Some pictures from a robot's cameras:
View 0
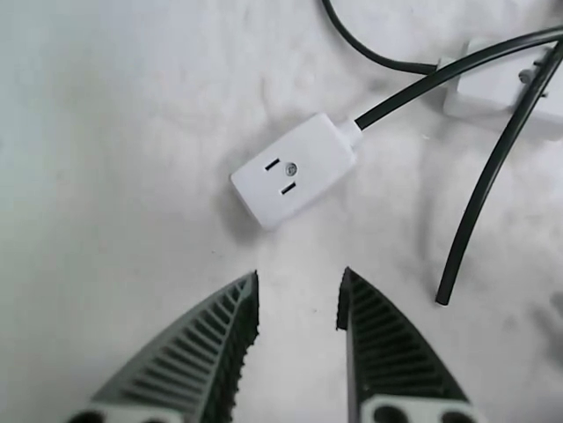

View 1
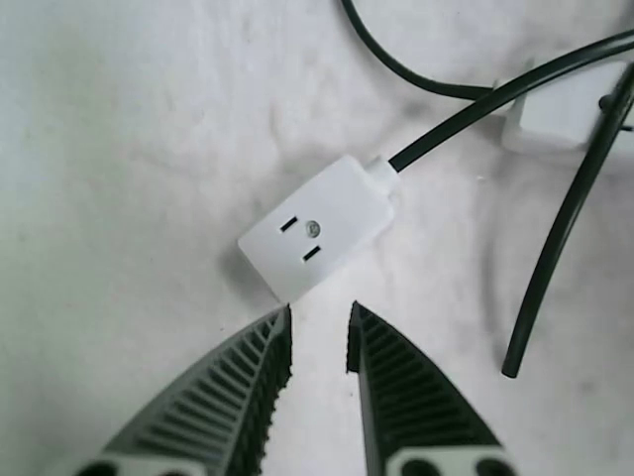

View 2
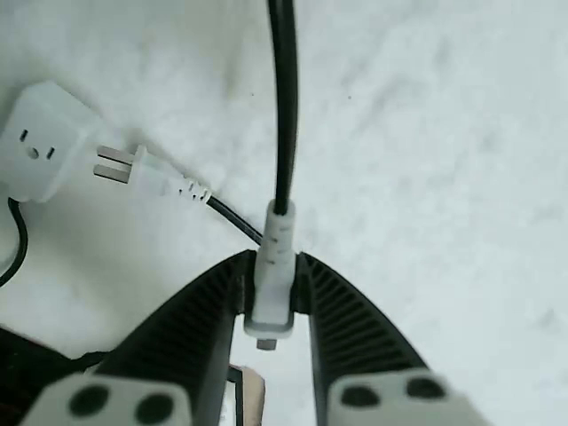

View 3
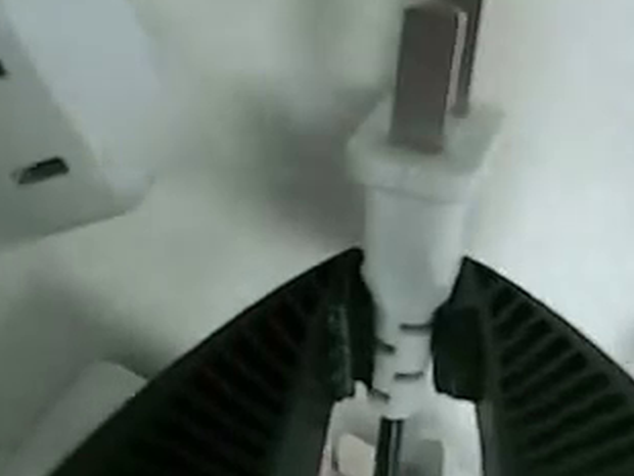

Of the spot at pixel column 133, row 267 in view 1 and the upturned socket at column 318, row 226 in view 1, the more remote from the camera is the spot at pixel column 133, row 267 in view 1.
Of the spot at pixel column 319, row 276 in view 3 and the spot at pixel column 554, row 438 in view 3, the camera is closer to the spot at pixel column 554, row 438 in view 3.
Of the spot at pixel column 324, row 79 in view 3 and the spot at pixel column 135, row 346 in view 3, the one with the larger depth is the spot at pixel column 135, row 346 in view 3.
